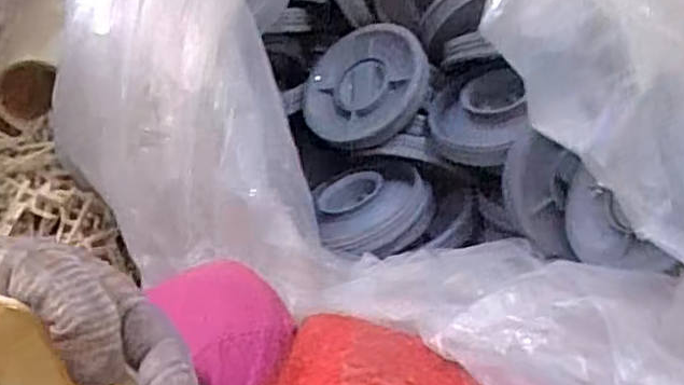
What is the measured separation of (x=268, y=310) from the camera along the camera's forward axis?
0.458 m

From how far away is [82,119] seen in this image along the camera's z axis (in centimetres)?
79.8

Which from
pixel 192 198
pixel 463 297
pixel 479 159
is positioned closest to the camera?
pixel 463 297

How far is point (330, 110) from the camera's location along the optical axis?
702mm

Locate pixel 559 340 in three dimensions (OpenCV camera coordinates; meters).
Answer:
(0.135, 0.091, 0.427)

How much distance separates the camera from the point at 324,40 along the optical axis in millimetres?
756

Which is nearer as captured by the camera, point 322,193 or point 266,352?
point 266,352

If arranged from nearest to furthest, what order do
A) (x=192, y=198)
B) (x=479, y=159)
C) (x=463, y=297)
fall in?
1. (x=463, y=297)
2. (x=192, y=198)
3. (x=479, y=159)

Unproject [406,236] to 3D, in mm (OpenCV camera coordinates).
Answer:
(60, 41, 639)

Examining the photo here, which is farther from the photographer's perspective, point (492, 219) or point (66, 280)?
point (492, 219)

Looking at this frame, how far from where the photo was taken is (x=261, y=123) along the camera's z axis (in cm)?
56.9

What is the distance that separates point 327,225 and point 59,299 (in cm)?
40.2

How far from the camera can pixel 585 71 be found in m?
0.498

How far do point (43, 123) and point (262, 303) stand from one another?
495 mm

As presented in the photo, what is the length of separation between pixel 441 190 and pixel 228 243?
24.3cm

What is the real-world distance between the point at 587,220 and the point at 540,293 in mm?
144

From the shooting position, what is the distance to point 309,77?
71.7 cm

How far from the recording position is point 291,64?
2.374 ft

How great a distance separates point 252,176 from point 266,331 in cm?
13.5

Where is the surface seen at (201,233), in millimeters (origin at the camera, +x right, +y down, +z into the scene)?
(-110, 32, 542)

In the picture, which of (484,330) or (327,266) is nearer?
(484,330)

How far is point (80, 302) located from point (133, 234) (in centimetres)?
28.6

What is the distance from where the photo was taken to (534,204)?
0.597 m
